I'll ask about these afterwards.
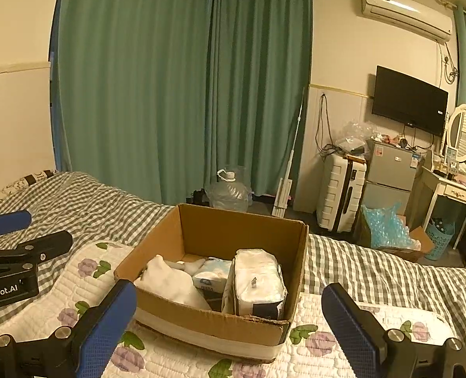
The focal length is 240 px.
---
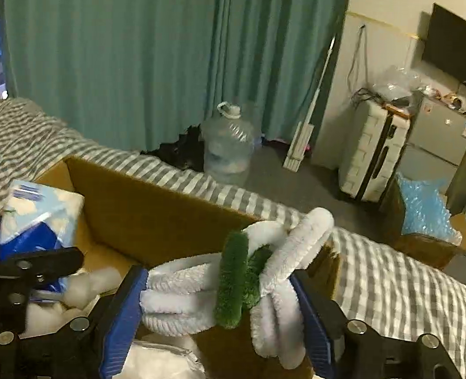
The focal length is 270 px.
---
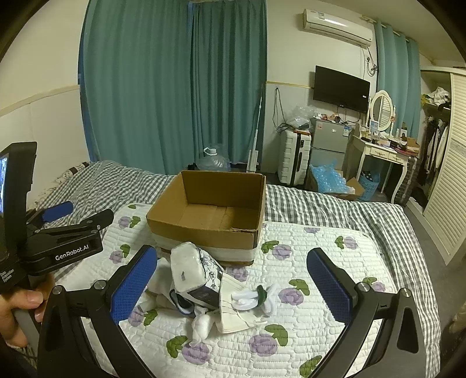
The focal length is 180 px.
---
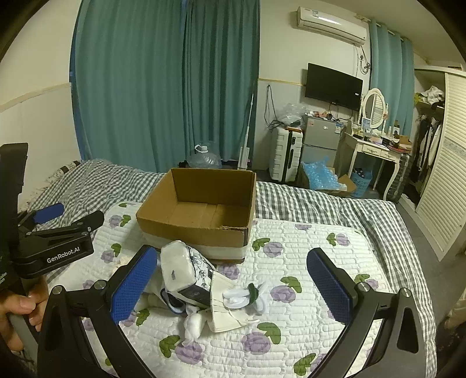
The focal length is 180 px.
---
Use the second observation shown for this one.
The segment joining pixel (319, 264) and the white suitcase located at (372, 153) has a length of 1462 mm.
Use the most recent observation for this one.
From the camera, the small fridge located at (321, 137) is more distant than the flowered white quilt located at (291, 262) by 1258 mm.
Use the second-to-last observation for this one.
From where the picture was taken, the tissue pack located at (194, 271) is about 229 mm away.
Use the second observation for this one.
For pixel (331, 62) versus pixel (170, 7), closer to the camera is pixel (170, 7).
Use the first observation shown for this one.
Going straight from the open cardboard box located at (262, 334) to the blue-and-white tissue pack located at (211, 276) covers 140 mm.
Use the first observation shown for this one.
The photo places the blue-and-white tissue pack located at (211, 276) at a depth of 340 mm.
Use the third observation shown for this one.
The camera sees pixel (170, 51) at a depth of 1321 mm.
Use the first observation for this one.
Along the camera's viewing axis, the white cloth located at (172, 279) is 295 mm out.
